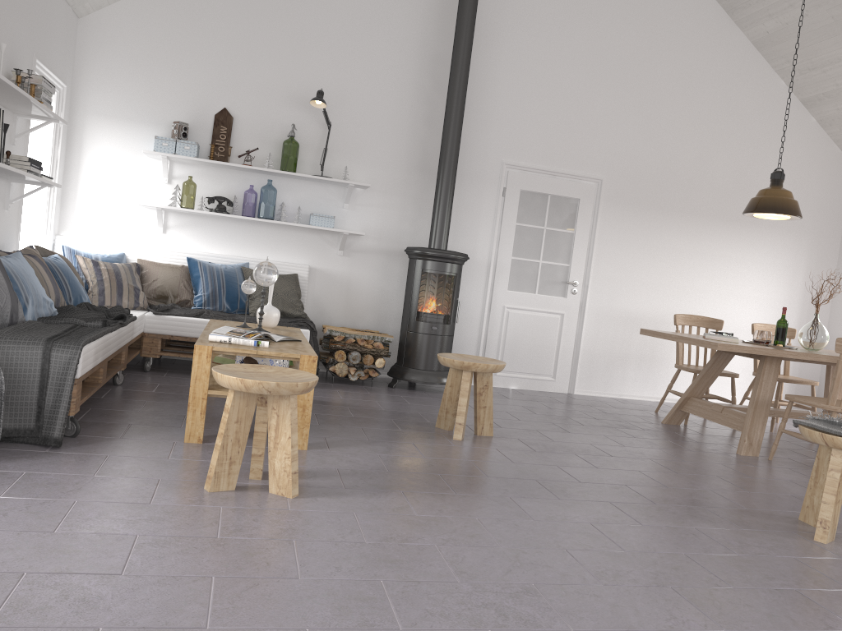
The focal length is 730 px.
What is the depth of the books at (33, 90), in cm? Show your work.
Edge pixels: (17, 77), (51, 100)
Physical size ≈ 25.3 cm
Size in pixels = √((51 − 17)² + (100 − 77)²) = 41 px
Depth = focal length × physical size / size in pixels = 730 × 25.3 / 41 = 450.5 cm
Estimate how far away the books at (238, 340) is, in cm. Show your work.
Edge pixels: (208, 337), (269, 344)
Physical size ≈ 32.0 cm
Size in pixels = √((269 − 208)² + (344 − 337)²) = 61 px
Depth = focal length × physical size / size in pixels = 730 × 32.0 / 61 = 383.0 cm
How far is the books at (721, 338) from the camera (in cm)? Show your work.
Edge pixels: (703, 335), (739, 340)
Physical size ≈ 26.8 cm
Size in pixels = √((739 − 703)² + (340 − 335)²) = 36 px
Depth = focal length × physical size / size in pixels = 730 × 26.8 / 36 = 543.4 cm
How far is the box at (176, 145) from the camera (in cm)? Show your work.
Edge pixels: (154, 144), (198, 150)
Physical size ≈ 36.8 cm
Size in pixels = √((198 − 154)² + (150 − 144)²) = 44 px
Depth = focal length × physical size / size in pixels = 730 × 36.8 / 44 = 610.5 cm
